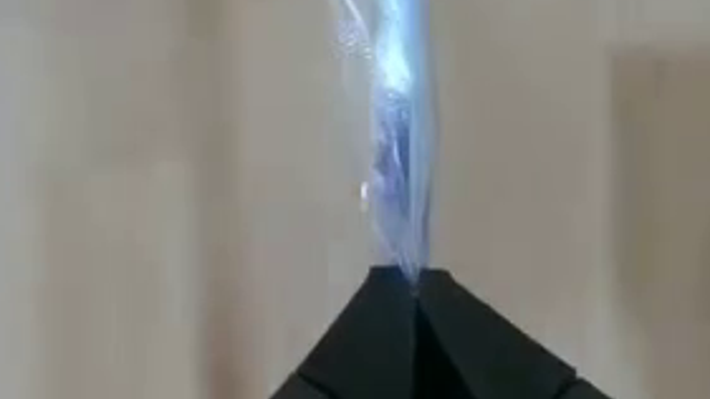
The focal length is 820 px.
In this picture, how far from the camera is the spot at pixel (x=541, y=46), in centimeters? Estimated at 17.6 centimeters.
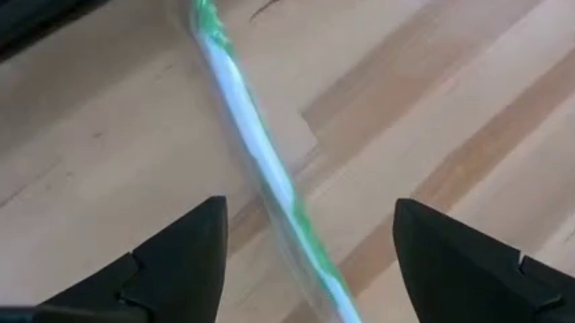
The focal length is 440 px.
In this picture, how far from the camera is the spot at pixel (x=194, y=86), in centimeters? Estimated at 14.3 centimeters.
